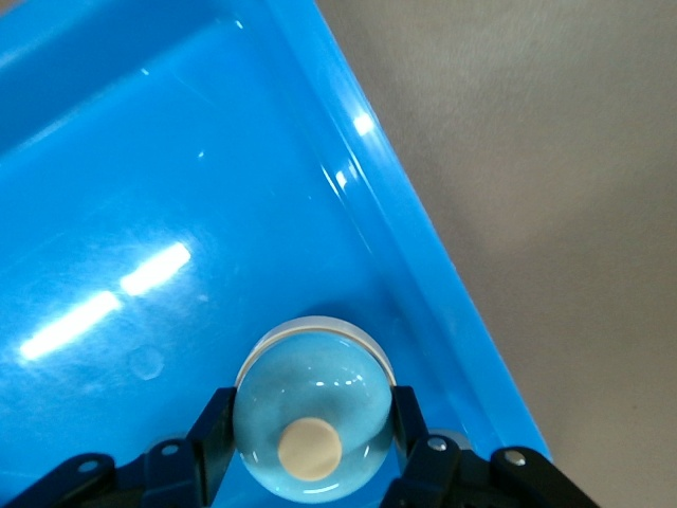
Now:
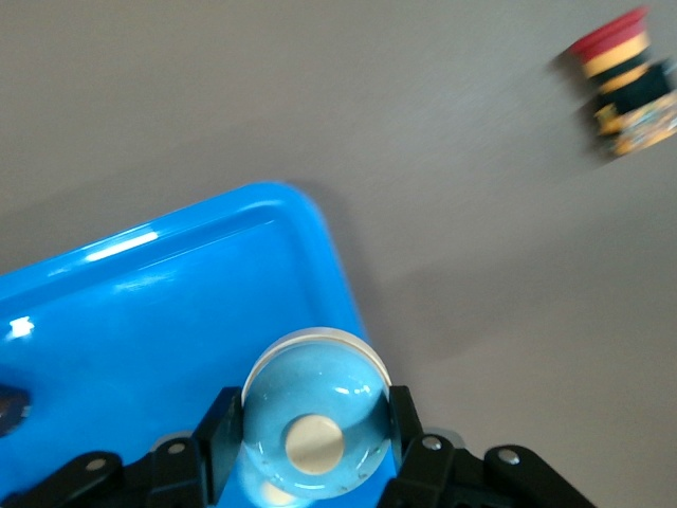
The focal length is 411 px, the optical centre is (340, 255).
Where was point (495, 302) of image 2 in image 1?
[612, 104]
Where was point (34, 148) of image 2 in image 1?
out of view
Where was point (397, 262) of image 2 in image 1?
[436, 63]
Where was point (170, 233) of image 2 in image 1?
[35, 38]
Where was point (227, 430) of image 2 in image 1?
on the gripper
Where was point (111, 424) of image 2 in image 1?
[32, 397]
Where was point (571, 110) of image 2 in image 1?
out of view
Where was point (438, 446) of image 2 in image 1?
on the gripper
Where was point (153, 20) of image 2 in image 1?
out of view
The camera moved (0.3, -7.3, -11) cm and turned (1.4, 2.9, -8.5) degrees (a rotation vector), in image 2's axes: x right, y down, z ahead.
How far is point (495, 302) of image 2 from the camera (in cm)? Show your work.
In image 1: (612, 104)
Lens distortion: small
Without the rotation = (612, 104) rotated by (-1.4, -2.9, 8.5) degrees = (599, 158)
Shift in y = 158 - 302 = -144 px
Pixels from centre = 158 - 255 = -97 px
Depth = (focal length × move down - pixels from centre × move ahead) / shift = (411 × (-7.3) - (-97) × (-11)) / (-144) = (-3000.3 - 1067) / (-144) = -4067.3 / (-144) = 28.2 cm
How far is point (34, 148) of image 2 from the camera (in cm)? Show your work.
In image 1: out of view, so can't triangulate
Depth ≈ 27.4 cm
